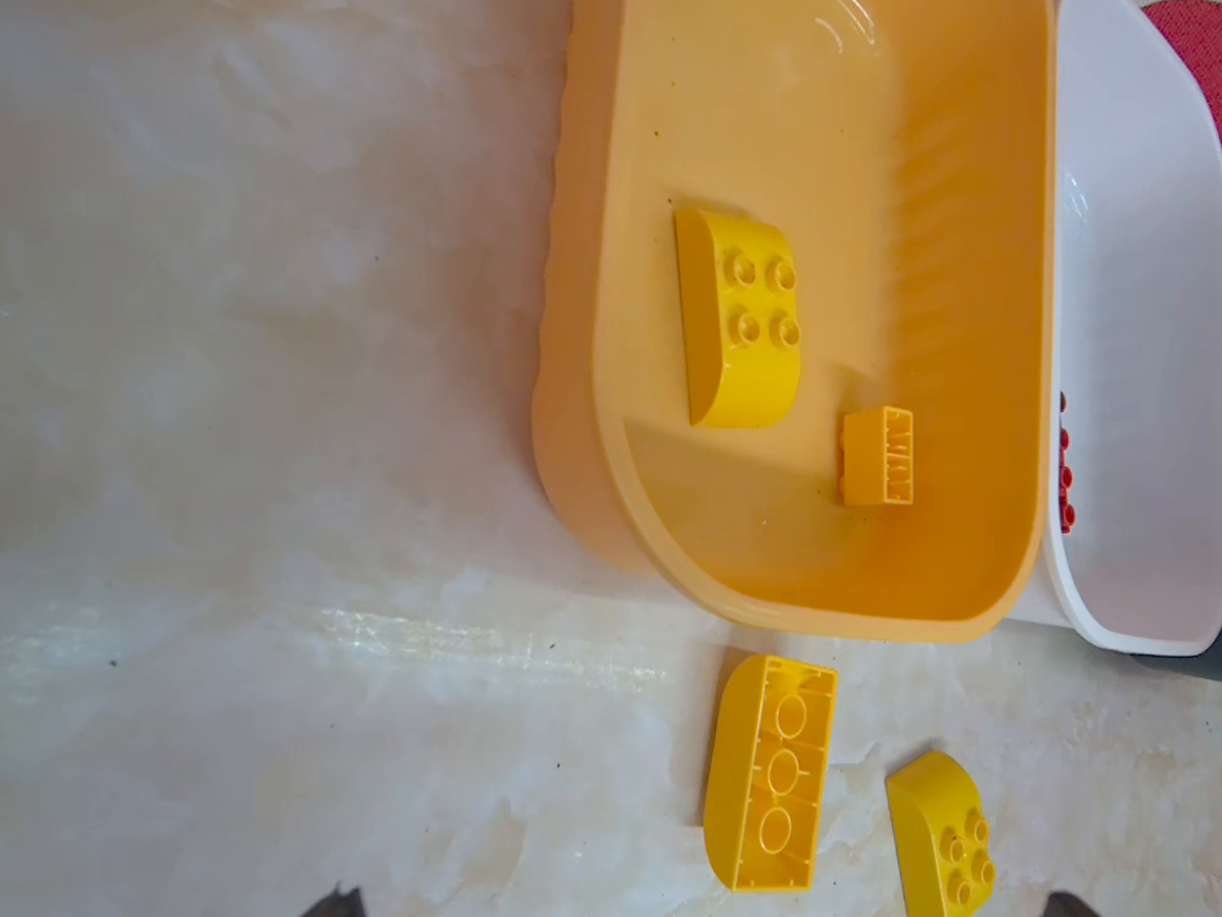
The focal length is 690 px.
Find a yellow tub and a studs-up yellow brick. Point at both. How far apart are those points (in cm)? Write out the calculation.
Yellow tub: at (806, 78), depth ≈ 25.8 cm
Studs-up yellow brick: at (738, 268), depth ≈ 20.6 cm
Gap in the image plane ≈ 8.9 cm
Depth gap = 25.8 - 20.6 = 5.2 cm
Straight-line distance = √(gap in the image plane² + depth gap²) = √(8.9² + 5.2²) = 10.3 cm
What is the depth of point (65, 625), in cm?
13.6
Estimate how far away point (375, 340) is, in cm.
17.1
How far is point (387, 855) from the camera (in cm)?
16.7
